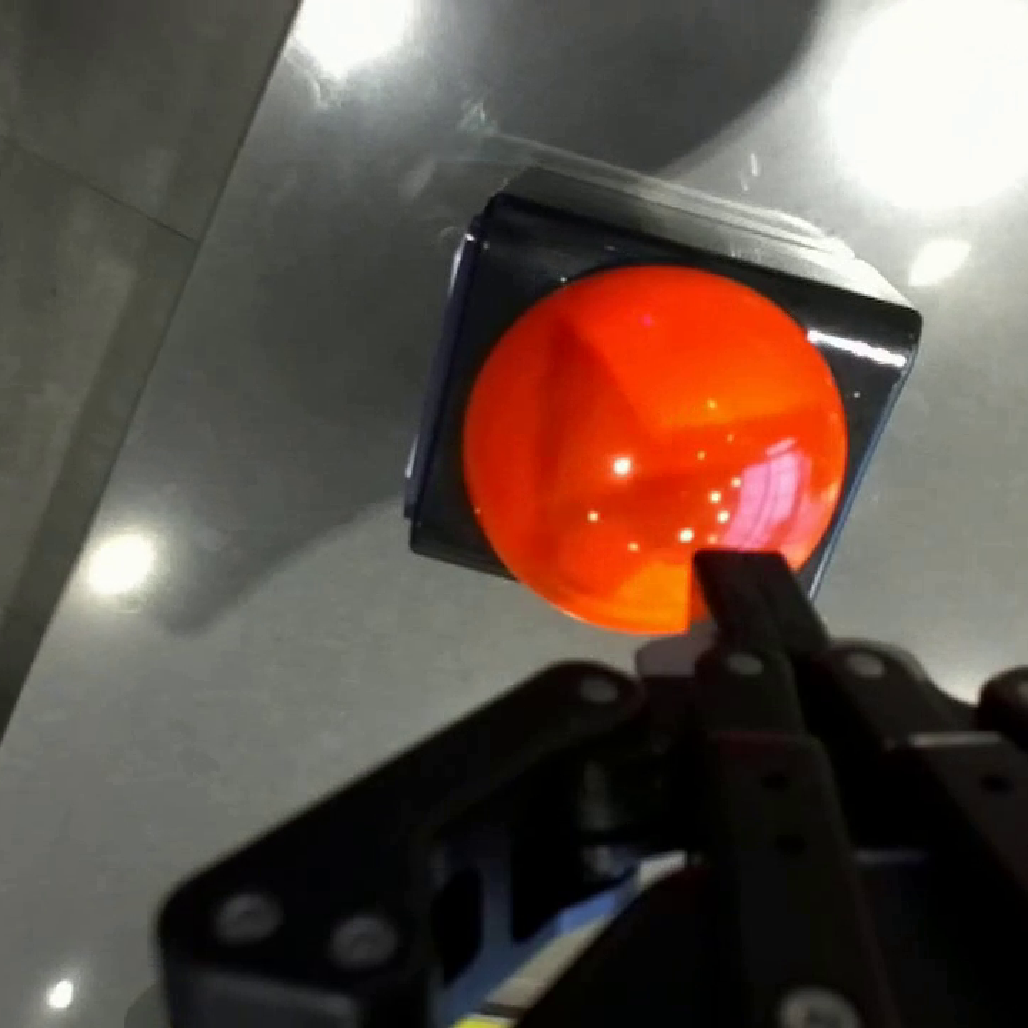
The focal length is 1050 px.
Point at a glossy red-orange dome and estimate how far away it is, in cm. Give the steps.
Position in the image: (656, 409)
Opposite edges: (484, 532), (817, 352)
Span in the image = √((817 - 484)² + (532 - 352)²) = 379 px
Real span ≈ 8.4 cm
Depth = focal length · real span / span in the image = 1050 · 8.4 / 379 = 23.3 cm
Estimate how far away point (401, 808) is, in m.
0.098
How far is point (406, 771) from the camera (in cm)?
10.4
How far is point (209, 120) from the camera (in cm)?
113.9
